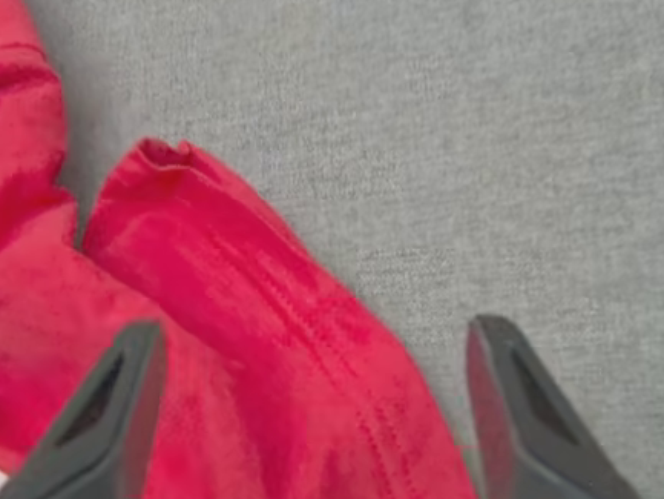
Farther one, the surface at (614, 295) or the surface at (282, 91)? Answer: surface at (282, 91)
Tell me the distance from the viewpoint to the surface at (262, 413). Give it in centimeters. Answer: 17.4
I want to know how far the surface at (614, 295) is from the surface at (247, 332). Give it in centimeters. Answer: 8.4
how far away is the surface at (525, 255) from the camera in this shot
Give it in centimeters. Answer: 17.3
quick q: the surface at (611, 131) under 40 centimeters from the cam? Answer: Yes.
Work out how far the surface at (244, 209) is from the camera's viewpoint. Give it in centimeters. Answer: 18.6
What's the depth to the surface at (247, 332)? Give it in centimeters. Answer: 18.4
